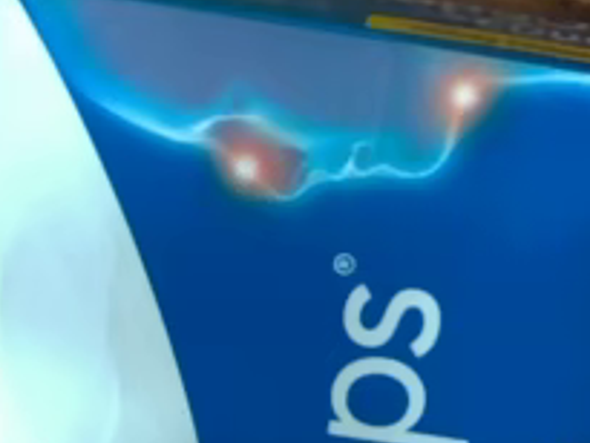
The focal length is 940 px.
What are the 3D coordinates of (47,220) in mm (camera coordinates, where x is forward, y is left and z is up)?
(77, 20, 0)

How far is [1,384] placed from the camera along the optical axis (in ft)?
0.269

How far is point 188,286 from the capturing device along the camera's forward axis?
0.076 m

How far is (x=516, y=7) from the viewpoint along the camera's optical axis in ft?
0.310

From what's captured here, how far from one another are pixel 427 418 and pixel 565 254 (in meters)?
0.018

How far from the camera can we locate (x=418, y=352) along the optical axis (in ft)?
0.247

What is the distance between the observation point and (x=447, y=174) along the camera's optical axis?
0.071 m

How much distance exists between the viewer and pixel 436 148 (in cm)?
7.1

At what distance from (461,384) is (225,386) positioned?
0.020 m

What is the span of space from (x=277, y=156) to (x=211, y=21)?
0.037 feet

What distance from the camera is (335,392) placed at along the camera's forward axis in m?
0.077

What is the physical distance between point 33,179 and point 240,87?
0.018 metres

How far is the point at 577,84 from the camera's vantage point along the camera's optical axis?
0.069 m

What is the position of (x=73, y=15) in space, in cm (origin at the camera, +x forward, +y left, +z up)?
(7.1, 1.6, 1.5)

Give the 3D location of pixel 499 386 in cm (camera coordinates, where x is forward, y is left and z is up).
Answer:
(7.6, -1.7, -1.4)

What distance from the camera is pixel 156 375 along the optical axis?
0.259ft
